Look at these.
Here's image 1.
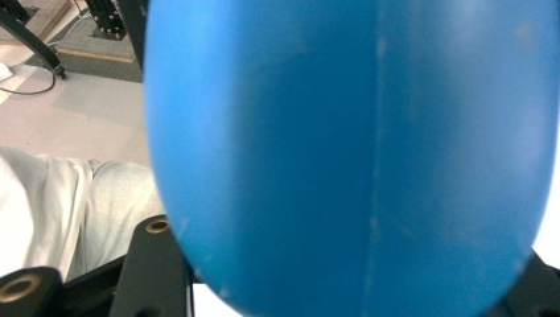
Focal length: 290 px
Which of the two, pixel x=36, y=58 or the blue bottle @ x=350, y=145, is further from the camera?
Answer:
pixel x=36, y=58
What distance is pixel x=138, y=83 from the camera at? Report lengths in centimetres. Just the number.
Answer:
130.6
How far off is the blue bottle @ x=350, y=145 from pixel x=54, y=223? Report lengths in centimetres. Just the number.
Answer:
42.9
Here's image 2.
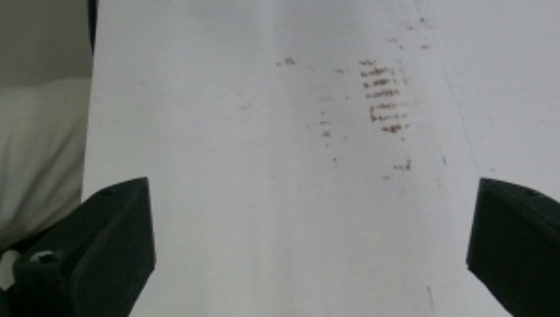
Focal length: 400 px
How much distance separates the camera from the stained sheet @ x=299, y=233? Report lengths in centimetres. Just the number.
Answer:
28.2
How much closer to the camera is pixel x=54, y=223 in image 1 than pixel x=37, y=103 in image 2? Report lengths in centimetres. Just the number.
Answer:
9.2
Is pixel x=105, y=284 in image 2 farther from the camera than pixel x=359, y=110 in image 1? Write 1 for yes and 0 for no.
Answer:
1
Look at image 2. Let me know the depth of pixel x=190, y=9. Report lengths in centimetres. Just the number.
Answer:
36.0
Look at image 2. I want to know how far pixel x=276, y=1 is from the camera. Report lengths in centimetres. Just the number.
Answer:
37.3
